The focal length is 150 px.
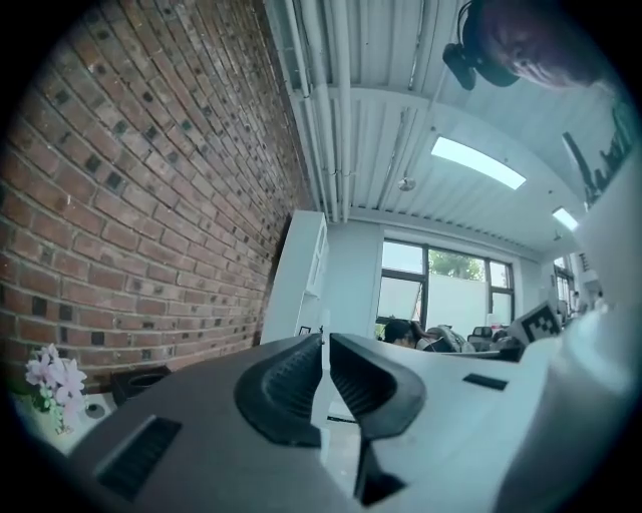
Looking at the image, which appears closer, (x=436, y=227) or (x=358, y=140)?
(x=358, y=140)

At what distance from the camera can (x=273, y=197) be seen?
1.008 metres

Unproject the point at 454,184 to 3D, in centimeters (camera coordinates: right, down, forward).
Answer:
(181.2, -100.7, 157.3)

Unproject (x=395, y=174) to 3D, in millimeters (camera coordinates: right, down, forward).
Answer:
(949, -1089, 1727)

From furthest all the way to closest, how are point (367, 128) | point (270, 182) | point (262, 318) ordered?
1. point (367, 128)
2. point (262, 318)
3. point (270, 182)

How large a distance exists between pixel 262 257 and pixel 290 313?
1.433 ft

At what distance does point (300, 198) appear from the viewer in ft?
5.003

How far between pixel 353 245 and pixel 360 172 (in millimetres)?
1122

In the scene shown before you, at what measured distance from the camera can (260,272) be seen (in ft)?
3.280

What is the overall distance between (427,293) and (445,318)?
68.2 cm

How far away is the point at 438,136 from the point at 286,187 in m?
1.359

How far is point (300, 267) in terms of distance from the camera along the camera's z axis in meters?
1.107

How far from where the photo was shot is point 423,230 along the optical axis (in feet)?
7.837

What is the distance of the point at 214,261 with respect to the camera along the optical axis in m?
0.598

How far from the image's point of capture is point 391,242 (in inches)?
107.16

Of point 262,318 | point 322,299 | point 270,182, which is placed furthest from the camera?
point 322,299

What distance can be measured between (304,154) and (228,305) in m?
1.524

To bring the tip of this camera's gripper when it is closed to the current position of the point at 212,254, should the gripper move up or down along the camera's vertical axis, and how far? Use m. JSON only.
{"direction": "up", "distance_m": 0.065}

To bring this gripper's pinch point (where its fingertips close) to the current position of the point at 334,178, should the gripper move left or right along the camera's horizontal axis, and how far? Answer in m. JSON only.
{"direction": "right", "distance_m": 0.118}

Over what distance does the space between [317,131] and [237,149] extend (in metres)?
0.875

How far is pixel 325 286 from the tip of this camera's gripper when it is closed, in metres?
2.166

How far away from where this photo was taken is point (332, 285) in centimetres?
224.7

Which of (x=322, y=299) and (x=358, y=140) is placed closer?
(x=358, y=140)

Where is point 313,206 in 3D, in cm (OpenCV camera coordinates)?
(-13.6, -71.3, 205.1)

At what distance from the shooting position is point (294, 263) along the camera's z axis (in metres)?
1.121

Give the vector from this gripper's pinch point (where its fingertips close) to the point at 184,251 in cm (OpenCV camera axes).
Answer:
(-52.1, -7.5, 33.2)

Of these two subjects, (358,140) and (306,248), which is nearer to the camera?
(306,248)
